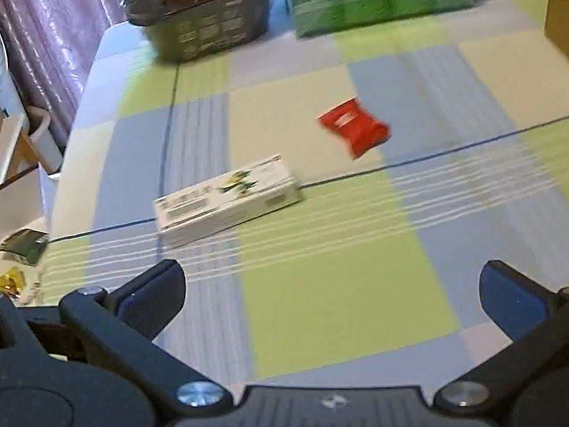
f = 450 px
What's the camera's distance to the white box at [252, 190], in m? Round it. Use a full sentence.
The white box at [252, 190] lies at roughly 0.38 meters from the camera.
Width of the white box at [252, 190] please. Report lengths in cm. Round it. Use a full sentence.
Edge to edge, the white box at [252, 190] spans 4 centimeters.
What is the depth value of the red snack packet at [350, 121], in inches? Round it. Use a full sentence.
Looking through the camera, the red snack packet at [350, 121] is about 17 inches away.
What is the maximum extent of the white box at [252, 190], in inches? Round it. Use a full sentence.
At full length, the white box at [252, 190] measures close to 5 inches.
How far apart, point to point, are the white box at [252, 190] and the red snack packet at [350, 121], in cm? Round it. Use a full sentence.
Measured point to point, the white box at [252, 190] and the red snack packet at [350, 121] are 12 centimeters apart.
